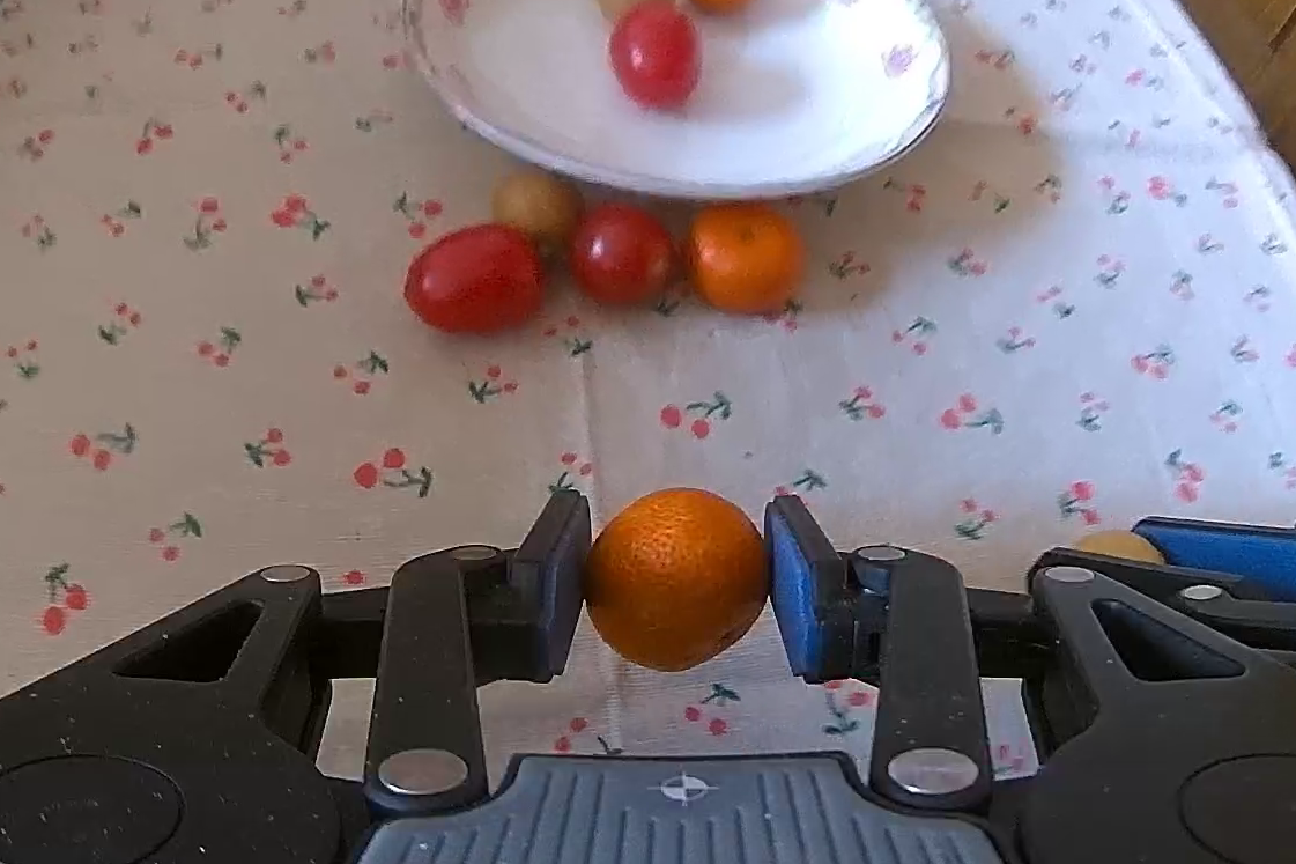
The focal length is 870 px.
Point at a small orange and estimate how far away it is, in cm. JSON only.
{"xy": [675, 575], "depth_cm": 13.1}
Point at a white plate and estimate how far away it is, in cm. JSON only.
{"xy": [816, 85], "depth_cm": 30.2}
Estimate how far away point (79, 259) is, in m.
0.215
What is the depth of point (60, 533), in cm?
17.1
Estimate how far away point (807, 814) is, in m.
0.056
